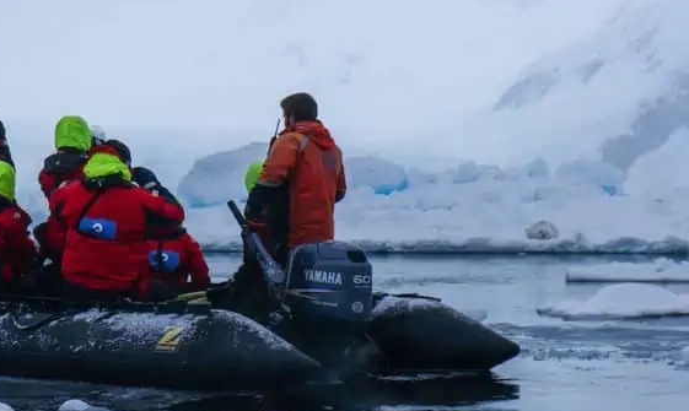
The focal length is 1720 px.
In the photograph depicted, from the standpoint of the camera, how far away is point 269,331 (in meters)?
8.57

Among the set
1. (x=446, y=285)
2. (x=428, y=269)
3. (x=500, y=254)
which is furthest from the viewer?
(x=500, y=254)

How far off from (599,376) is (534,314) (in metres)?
4.43

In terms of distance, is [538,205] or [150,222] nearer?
[150,222]

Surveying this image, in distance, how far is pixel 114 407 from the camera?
814cm

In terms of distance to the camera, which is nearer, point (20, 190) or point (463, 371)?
point (463, 371)

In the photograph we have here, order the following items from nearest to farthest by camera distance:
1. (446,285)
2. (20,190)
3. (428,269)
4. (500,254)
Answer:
(446,285)
(428,269)
(500,254)
(20,190)

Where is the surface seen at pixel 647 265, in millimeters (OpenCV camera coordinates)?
(3720, 741, 21267)

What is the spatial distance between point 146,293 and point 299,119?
1.24m

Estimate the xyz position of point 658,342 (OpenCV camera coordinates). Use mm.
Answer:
(2111, 925, 11619)

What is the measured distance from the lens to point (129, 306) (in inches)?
351

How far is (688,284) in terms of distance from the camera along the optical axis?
61.3 ft

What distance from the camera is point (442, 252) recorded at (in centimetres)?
2623

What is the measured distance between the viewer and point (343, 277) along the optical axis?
877 cm

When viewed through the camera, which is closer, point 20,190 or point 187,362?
point 187,362

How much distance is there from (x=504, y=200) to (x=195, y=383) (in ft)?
71.4

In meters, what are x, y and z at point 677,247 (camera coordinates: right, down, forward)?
(4.97, 0.63, 25.95)

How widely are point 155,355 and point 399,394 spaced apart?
4.11 ft

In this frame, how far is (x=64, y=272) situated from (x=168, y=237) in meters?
0.61

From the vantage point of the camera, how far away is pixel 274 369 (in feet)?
27.7

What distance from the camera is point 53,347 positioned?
893 cm

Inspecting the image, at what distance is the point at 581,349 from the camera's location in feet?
36.8

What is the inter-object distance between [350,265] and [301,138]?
81 centimetres
